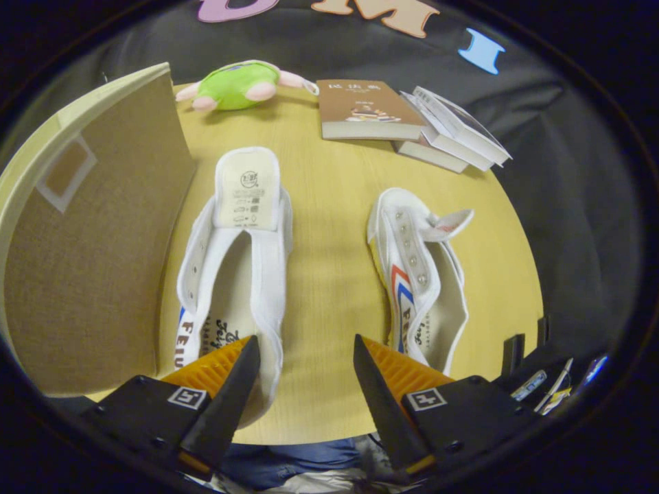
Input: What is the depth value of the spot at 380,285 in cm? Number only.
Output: 23.1
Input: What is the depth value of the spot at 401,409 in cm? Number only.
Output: 6.1
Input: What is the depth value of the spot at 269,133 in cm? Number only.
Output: 30.0
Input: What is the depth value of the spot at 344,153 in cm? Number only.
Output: 32.0
